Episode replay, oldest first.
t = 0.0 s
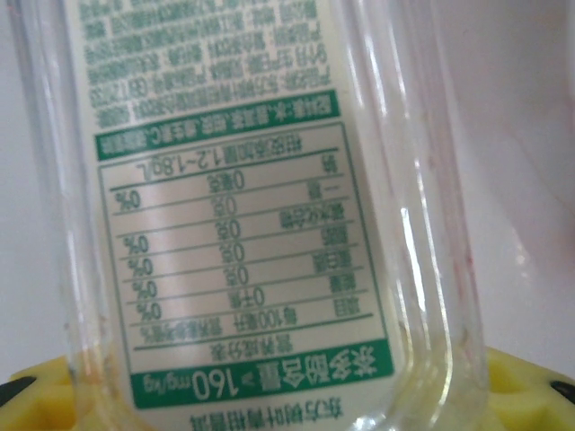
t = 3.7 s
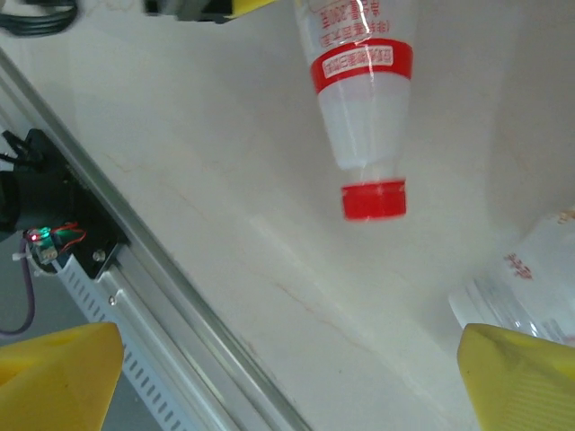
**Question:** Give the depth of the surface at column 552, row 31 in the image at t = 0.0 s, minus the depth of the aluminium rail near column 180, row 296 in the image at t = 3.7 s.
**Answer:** -23.6 cm

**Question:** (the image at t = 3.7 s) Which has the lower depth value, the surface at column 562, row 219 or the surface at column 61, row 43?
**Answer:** The surface at column 562, row 219

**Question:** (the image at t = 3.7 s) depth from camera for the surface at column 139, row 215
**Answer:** 36.1 cm

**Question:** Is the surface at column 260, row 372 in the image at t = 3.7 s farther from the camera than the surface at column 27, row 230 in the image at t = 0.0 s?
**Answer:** Yes

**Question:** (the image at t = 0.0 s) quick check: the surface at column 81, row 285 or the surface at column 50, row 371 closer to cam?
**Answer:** The surface at column 50, row 371

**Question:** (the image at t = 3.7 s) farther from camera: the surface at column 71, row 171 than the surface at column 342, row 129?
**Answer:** Yes

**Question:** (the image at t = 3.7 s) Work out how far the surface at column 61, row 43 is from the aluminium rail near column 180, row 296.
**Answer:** 32.5 cm

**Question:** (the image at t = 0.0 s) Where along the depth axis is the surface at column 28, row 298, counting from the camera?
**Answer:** 12.2 cm

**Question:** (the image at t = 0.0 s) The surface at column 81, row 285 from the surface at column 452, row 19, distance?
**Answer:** 14.9 cm

